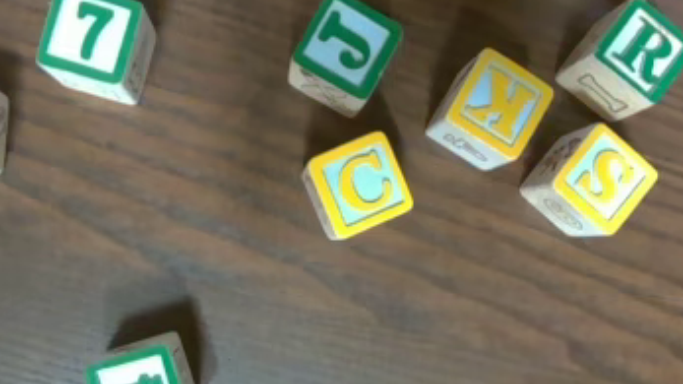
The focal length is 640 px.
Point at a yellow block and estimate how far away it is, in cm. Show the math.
Location: (607, 178)
Endpoints: (573, 153), (636, 206)
Size in the image = √((636 − 573)² + (206 − 153)²) = 82 px
Real size ≈ 3.0 cm
Depth = focal length × real size ÷ size in the image = 640 × 3.0 ÷ 82 = 23.4 cm
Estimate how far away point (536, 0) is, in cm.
25.5
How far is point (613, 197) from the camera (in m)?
0.228
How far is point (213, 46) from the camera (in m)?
0.247
